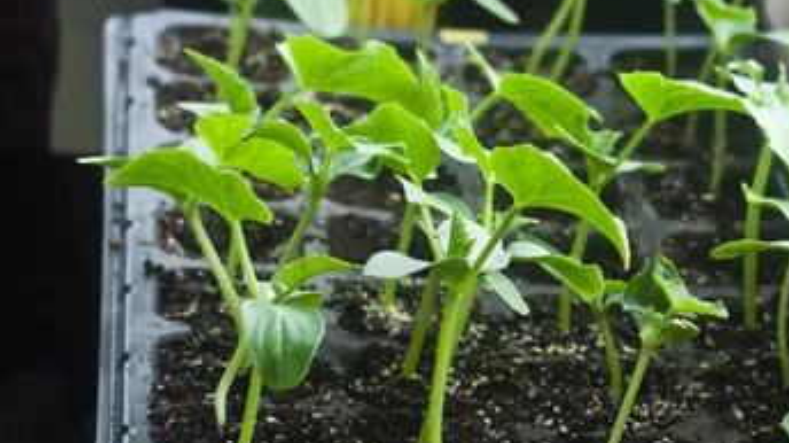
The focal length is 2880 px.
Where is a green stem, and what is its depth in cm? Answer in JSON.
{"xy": [753, 237], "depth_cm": 81.0}
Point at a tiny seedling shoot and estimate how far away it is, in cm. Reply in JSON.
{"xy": [657, 333], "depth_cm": 69.7}
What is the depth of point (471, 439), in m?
0.747
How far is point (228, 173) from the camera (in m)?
0.667
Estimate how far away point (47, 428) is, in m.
1.108
